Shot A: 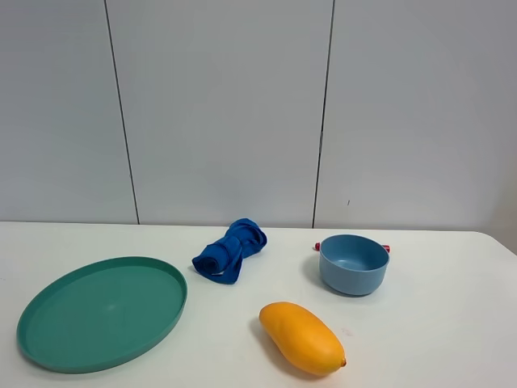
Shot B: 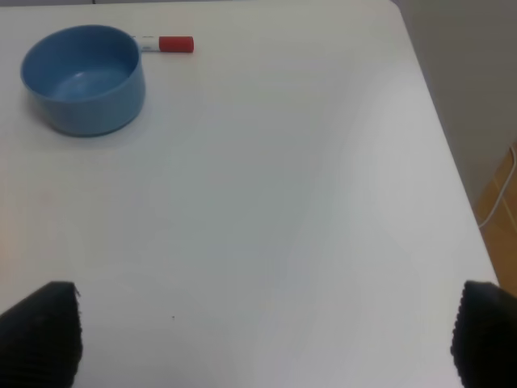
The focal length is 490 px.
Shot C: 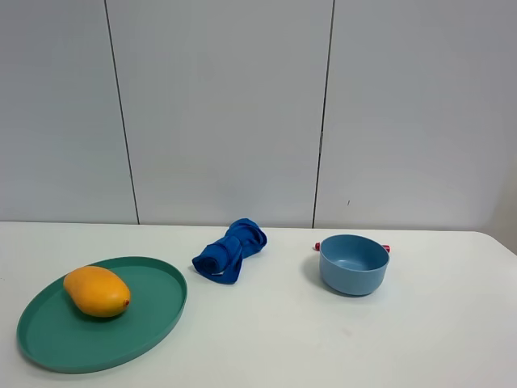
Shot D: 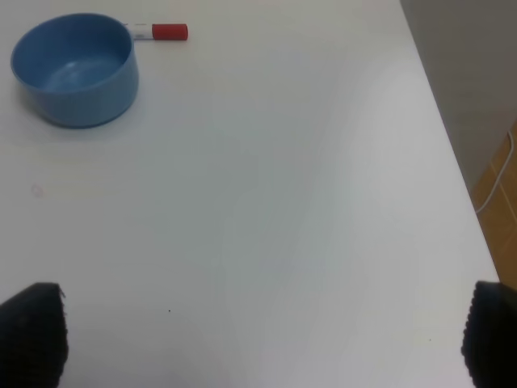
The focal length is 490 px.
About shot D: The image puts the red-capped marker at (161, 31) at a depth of 56.4 cm.
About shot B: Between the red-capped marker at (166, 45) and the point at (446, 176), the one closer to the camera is the point at (446, 176).
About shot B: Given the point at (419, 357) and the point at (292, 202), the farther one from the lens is the point at (292, 202).
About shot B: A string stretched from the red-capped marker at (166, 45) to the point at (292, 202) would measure 25.7 cm.
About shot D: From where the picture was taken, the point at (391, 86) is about 53.6 cm away.
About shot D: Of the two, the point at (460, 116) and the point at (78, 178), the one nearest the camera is the point at (78, 178).
